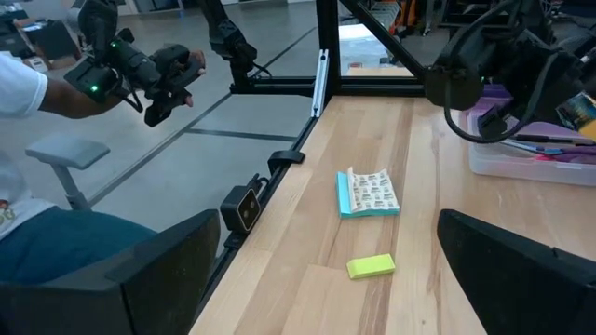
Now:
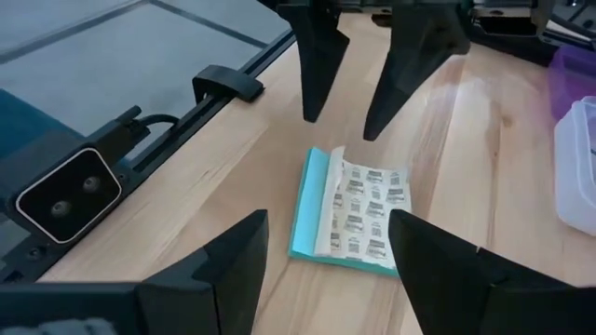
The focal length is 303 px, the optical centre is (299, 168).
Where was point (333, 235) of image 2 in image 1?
[358, 203]
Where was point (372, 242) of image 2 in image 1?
[376, 202]
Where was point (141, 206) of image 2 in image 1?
[268, 216]
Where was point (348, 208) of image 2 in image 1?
[362, 192]
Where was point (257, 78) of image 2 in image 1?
[300, 151]
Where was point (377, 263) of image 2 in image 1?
[381, 208]
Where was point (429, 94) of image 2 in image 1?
[395, 133]
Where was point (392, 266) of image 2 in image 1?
[388, 208]
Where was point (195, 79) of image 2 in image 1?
[269, 160]
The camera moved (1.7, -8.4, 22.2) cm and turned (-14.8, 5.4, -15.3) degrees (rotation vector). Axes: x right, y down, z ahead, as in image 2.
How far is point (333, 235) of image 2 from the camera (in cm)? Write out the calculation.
Match in image 1: (358, 203)
Lens distortion: small
Without the rotation = (358, 203) rotated by (14.8, -5.4, 15.3) degrees = (328, 136)
Shift in y = 136 - 235 = -99 px
Pixels from centre = 136 - 168 = -32 px
Depth = (focal length * move down - pixels from centre * move ahead) / shift = (303 * (-8.4) - (-32) * 22.2) / (-99) = (-2545.2 - (-710.4)) / (-99) = -1834.8 / (-99) = 18.5 cm
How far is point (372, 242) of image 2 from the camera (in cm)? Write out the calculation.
Match in image 1: (376, 202)
Lens distortion: small
Without the rotation = (376, 202) rotated by (14.8, -5.4, 15.3) degrees = (345, 139)
Shift in y = 139 - 242 = -103 px
Pixels from centre = 139 - 168 = -29 px
Depth = (focal length * move down - pixels from centre * move ahead) / shift = (303 * (-8.4) - (-29) * 22.2) / (-103) = (-2545.2 - (-643.8)) / (-103) = -1901.4 / (-103) = 18.5 cm
